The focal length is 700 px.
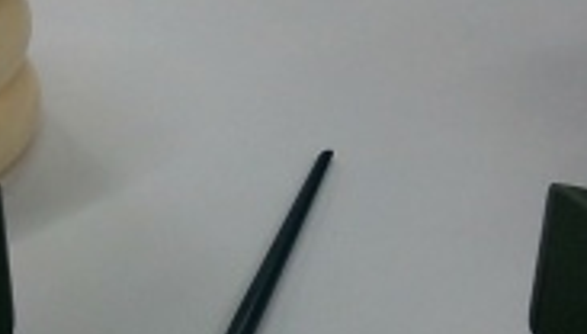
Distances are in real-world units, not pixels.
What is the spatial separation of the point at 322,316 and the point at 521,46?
214mm

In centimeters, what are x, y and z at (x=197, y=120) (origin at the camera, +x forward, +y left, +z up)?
(28.8, 4.1, 1.9)

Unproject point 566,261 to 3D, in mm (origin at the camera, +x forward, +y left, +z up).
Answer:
(95, -35, -12)

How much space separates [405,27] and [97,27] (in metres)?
0.16

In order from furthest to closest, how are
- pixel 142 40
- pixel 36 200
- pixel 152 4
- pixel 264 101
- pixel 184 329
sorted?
1. pixel 152 4
2. pixel 142 40
3. pixel 264 101
4. pixel 36 200
5. pixel 184 329

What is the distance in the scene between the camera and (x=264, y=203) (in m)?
0.26

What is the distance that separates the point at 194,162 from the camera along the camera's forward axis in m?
0.27

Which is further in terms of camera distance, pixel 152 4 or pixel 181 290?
pixel 152 4

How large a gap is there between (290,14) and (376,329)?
199 mm

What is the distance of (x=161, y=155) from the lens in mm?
267

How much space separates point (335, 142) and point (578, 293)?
0.20m

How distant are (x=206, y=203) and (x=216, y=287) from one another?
3.9 centimetres

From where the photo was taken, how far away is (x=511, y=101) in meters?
0.33

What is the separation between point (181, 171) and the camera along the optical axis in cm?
26.2

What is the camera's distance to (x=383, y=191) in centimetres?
27.0

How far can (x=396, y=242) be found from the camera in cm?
25.0

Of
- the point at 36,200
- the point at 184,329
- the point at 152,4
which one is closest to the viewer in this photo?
the point at 184,329

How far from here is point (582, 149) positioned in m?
0.31

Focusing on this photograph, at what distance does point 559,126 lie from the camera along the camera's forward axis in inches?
12.57

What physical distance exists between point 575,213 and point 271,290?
140mm

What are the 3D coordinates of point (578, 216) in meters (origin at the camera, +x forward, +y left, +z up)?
(0.093, -0.036, -0.006)

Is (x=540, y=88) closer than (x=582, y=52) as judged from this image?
Yes

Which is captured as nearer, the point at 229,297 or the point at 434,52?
the point at 229,297
